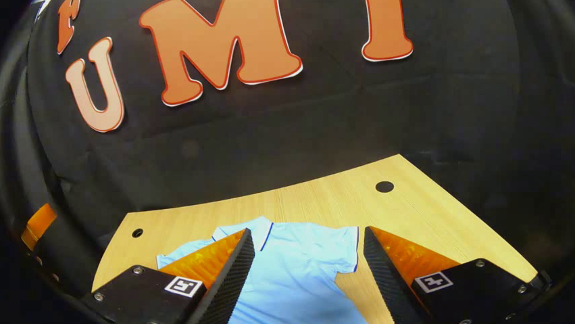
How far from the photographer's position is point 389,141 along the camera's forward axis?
564 millimetres

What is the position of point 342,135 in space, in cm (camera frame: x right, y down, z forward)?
(14.2, -7.6, 54.3)

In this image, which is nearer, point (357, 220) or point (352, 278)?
point (352, 278)

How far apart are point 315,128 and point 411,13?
0.42m

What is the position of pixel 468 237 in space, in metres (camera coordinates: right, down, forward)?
(0.320, 0.172, 0.267)

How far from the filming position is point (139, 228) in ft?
1.97

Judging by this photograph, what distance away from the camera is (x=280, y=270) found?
0.36m

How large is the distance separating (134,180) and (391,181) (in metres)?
0.76

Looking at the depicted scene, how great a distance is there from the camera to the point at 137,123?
46.3cm

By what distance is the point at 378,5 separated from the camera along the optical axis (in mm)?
330

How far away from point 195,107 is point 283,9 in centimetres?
31.5

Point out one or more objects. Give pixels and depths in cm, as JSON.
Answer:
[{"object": "table", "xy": [335, 200], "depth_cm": 51.9}, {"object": "shirt", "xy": [291, 302], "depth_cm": 29.1}]

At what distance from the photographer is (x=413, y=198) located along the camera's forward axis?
42.4 cm

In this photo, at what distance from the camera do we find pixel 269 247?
423mm

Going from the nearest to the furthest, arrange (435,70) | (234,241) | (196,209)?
(234,241)
(435,70)
(196,209)

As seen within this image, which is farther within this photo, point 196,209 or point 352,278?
point 196,209

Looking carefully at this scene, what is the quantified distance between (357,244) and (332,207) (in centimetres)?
14.1

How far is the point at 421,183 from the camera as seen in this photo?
1.487 ft
